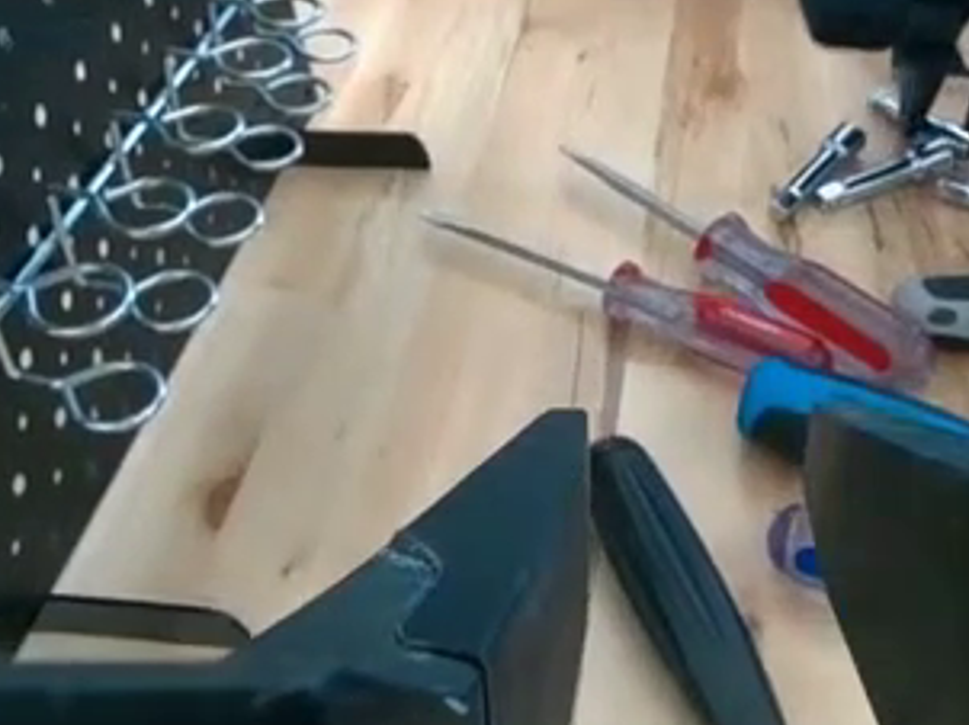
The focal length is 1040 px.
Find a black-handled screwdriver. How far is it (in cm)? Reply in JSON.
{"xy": [688, 611], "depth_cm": 31.1}
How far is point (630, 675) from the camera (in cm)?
32.0
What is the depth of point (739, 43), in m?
0.611
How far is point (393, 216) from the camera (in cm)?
49.4
